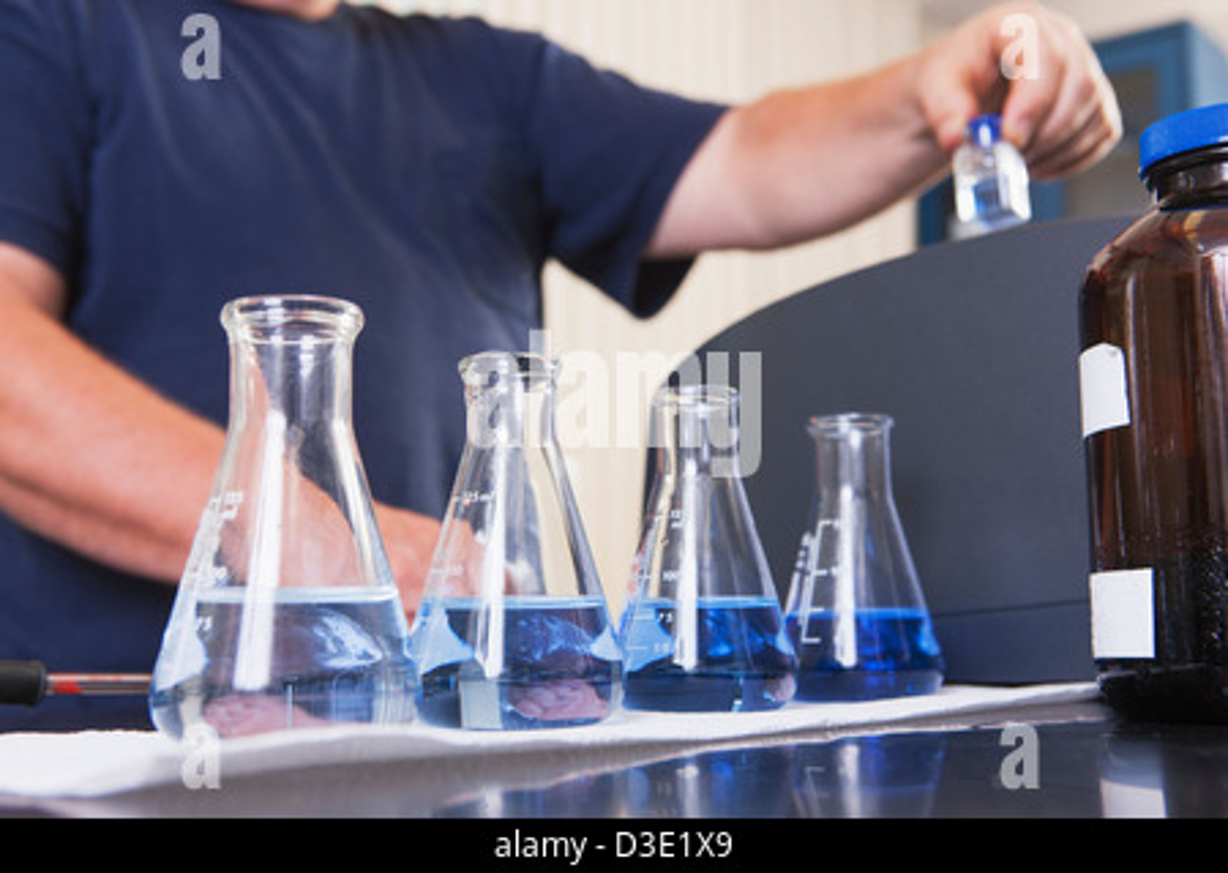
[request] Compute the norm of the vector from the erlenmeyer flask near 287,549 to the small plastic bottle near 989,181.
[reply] Roughly 491 mm
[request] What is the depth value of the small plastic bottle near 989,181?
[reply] Roughly 944 mm
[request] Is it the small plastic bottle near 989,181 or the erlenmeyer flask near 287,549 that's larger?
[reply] The erlenmeyer flask
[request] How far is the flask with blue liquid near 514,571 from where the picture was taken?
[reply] Roughly 635 mm
